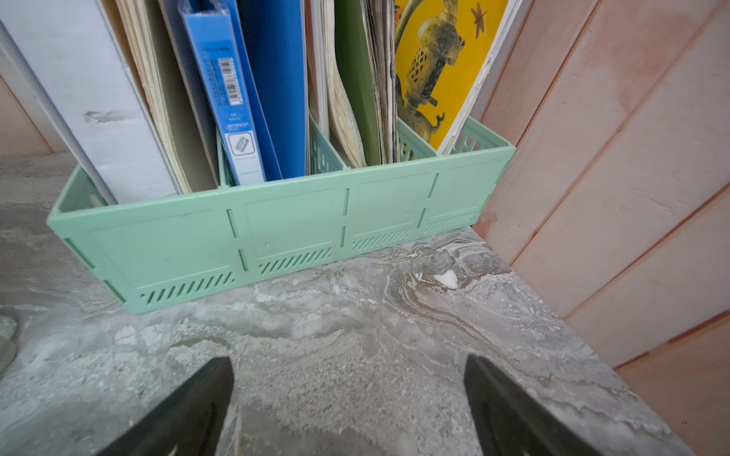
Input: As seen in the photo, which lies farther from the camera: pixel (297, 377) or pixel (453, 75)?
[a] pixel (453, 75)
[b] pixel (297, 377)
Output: a
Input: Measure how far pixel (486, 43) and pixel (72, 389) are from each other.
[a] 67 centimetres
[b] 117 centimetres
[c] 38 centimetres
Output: c
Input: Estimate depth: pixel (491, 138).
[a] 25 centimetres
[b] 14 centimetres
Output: a
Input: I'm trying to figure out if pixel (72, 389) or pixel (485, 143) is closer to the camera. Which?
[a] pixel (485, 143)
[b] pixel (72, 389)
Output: b
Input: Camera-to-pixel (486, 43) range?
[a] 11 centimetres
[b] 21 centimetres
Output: b
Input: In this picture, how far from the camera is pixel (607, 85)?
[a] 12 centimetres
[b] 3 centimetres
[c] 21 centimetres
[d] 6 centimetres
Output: c
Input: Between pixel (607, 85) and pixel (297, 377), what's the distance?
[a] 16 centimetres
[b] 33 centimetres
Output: b
